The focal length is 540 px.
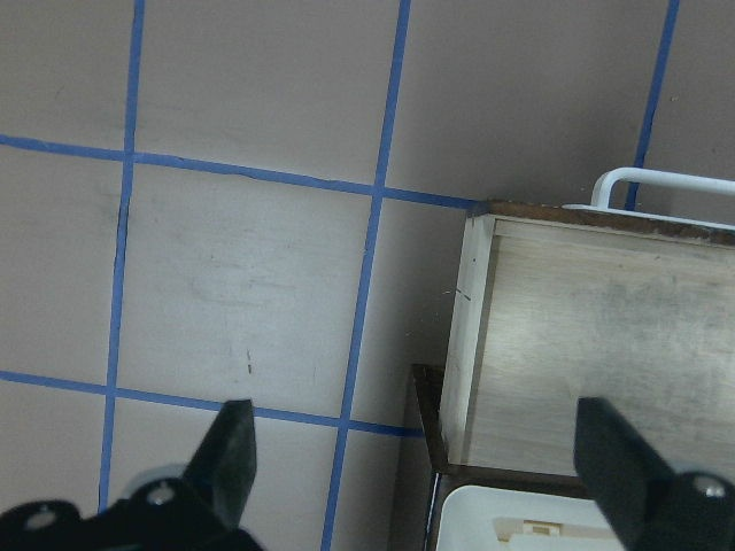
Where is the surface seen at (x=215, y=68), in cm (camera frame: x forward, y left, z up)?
(49.6, 14.9, 19.0)

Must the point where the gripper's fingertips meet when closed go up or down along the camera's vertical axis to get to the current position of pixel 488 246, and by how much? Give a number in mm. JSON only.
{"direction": "up", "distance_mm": 57}

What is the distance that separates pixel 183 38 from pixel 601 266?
1.361 feet

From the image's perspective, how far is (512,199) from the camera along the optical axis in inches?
20.13

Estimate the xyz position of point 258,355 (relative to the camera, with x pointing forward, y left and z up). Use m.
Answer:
(0.535, 0.117, -0.081)

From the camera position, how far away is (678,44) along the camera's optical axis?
0.49m

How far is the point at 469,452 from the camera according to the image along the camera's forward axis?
16.22 inches

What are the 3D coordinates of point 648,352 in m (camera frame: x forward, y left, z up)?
(0.405, -0.205, -0.060)

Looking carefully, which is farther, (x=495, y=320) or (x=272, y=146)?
(x=272, y=146)

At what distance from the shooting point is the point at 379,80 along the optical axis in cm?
49.6

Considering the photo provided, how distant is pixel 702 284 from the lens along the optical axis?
0.40m

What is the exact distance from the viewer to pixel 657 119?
0.50 m

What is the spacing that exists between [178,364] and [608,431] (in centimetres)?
48.7

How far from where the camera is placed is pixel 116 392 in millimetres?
542

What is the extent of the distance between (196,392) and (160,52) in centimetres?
32.7

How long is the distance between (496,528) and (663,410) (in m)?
0.20

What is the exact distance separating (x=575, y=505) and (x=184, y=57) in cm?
48.1

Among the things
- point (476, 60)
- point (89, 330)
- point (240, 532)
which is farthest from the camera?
point (89, 330)

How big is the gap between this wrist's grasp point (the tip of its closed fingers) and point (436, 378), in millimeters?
351

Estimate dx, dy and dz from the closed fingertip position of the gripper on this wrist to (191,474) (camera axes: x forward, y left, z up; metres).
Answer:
(-0.050, 0.049, -0.002)

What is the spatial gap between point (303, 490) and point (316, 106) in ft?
1.26

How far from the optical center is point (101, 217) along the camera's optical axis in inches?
20.33

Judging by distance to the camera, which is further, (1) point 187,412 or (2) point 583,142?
(1) point 187,412

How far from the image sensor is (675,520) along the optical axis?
8.8cm

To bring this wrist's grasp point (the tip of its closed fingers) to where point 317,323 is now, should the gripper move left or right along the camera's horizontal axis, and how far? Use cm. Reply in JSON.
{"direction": "left", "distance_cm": 7.0}

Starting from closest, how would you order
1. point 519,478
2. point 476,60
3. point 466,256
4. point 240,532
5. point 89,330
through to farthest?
point 240,532 → point 519,478 → point 466,256 → point 476,60 → point 89,330
